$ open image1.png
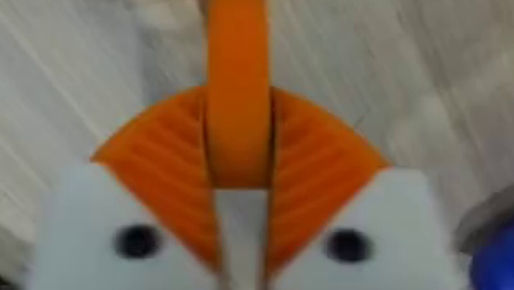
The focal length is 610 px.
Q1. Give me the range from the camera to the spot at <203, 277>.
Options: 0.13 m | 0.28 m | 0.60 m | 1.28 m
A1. 0.13 m

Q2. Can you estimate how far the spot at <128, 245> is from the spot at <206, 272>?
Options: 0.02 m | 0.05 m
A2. 0.02 m

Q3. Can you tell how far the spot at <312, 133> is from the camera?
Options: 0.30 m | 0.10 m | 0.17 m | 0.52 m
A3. 0.17 m

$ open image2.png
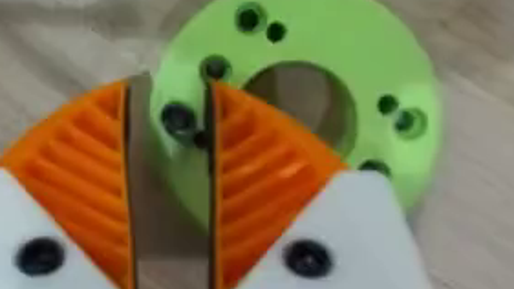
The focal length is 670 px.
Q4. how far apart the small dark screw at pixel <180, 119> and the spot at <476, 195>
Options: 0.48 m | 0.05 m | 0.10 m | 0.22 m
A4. 0.10 m

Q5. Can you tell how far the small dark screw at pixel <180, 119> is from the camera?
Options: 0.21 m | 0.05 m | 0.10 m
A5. 0.21 m

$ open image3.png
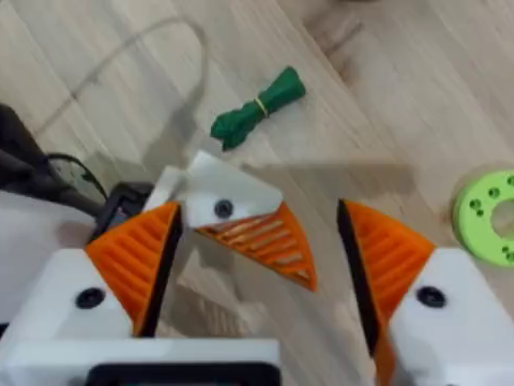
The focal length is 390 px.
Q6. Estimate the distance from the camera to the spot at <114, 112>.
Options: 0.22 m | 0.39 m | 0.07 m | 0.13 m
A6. 0.39 m

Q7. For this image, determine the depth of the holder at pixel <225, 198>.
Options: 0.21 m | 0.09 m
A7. 0.21 m

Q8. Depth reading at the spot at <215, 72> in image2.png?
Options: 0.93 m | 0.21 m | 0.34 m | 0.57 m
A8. 0.21 m

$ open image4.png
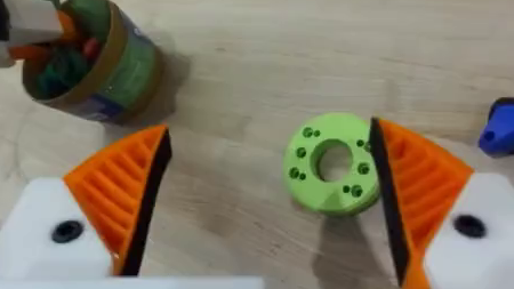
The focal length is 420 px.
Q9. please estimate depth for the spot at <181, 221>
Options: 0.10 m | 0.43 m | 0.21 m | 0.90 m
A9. 0.43 m

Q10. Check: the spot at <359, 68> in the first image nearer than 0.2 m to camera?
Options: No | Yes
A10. No

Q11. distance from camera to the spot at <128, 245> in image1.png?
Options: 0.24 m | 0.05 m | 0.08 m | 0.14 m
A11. 0.14 m

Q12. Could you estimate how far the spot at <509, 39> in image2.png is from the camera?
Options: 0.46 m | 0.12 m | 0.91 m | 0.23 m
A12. 0.23 m

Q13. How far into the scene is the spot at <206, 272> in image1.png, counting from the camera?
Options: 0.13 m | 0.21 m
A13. 0.13 m

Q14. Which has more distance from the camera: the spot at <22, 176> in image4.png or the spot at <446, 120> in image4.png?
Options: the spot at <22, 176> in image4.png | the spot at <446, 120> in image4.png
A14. the spot at <22, 176> in image4.png

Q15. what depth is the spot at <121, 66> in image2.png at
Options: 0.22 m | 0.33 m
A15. 0.22 m

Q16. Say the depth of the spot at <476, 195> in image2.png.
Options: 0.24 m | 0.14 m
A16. 0.24 m

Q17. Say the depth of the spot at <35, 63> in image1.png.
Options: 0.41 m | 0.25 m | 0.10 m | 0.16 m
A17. 0.25 m

